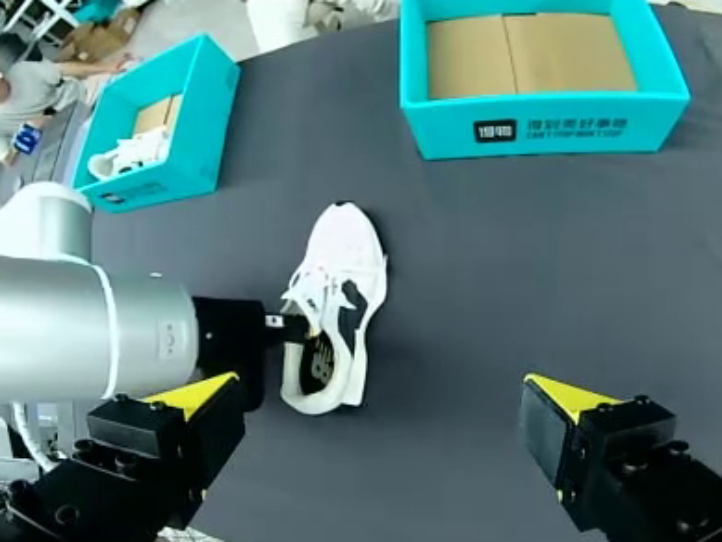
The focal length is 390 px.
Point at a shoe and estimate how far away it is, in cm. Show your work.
Pixel: (340, 279)
Endpoints: (308, 412), (354, 205)
Apparent span = √((354 - 308)² + (412 - 205)²) = 212 px
Real span ≈ 28.1 cm
Depth = focal length · real span / apparent span = 390 · 28.1 / 212 = 51.7 cm
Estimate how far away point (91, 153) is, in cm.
72.0
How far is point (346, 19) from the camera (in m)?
1.704
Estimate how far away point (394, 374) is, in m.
0.507
